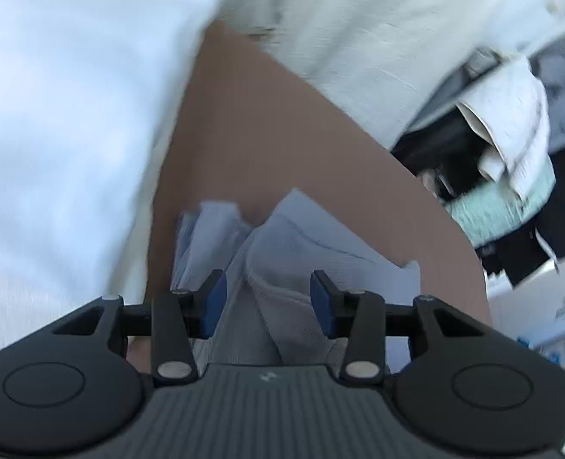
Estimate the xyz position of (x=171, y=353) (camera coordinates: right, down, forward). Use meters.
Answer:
(-0.026, 0.030, 0.068)

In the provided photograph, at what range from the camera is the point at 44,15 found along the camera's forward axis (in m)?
0.128

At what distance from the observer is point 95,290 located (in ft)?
0.444

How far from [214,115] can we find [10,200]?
23.7cm

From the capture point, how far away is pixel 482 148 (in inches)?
34.99

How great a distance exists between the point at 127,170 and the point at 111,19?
11.6 centimetres

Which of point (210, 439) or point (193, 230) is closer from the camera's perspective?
point (210, 439)

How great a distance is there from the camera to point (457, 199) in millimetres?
1146

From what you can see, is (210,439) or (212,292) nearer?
(210,439)

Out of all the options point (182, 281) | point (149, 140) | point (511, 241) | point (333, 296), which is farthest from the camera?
point (511, 241)

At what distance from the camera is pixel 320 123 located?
0.475 metres

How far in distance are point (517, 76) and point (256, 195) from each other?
0.955 meters

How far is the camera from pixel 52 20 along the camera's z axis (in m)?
0.131

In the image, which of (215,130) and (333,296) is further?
(215,130)

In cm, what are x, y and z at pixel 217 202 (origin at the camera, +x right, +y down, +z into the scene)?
(-5.1, -2.1, 25.3)

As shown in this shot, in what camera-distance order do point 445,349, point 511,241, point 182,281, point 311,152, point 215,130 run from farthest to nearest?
point 511,241
point 311,152
point 215,130
point 182,281
point 445,349

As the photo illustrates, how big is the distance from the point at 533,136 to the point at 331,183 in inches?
33.81

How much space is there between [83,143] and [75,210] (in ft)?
0.115

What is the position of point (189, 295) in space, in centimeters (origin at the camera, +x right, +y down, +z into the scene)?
(-3.1, 2.2, 10.2)

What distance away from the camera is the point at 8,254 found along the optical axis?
105 millimetres

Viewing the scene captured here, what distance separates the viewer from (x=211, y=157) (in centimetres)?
28.4

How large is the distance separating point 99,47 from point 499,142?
970mm

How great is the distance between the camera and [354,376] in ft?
0.205
